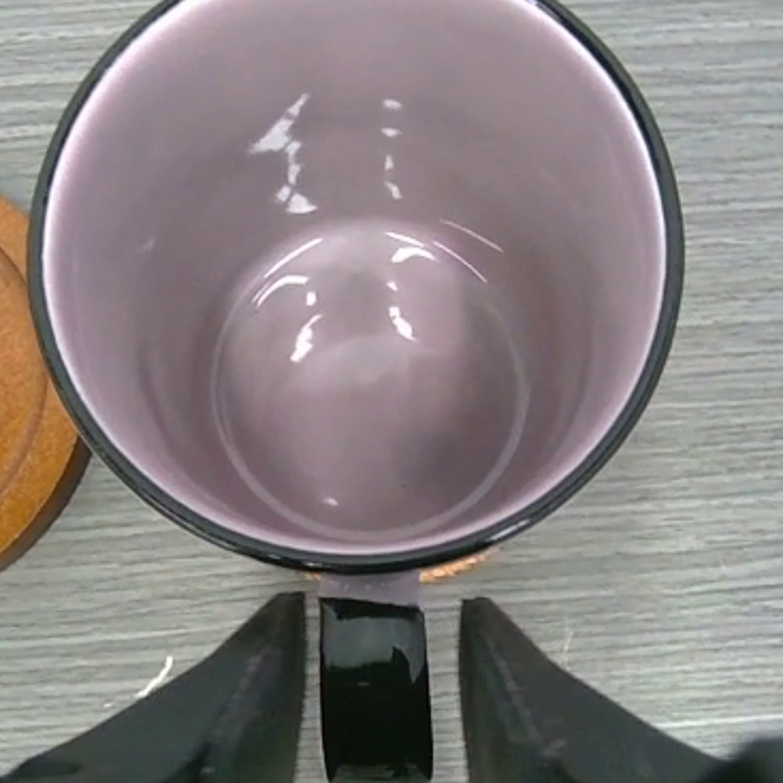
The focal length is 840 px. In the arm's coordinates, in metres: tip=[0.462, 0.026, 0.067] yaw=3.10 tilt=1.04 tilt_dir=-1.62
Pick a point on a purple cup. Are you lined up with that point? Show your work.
Purple cup: at (357, 235)
Spot straight below the gripper: (379, 613)
Offset right in the image ≈ -0.005 m
Offset up in the image ≈ 0.070 m
Image right, in the arm's axes = (cos(yaw), sin(yaw)) = (cos(3.10), sin(3.10)) = (-0.999, 0.042)
Image up, in the arm's axes = (-sin(yaw), cos(yaw)) = (-0.042, -0.999)
Move = offset right × image right + offset up × image up = -0.005 × (-0.999, 0.042) + 0.070 × (-0.042, -0.999) = (0.002, -0.070) m
Target = tip + move = (0.462, 0.026) + (0.002, -0.070) = (0.464, -0.044) m
Length of the move = √(0.002² + (-0.070)²) = 0.070 m
Lined up (within 0.02 m)? 0.070 ≥ 0.02, so no
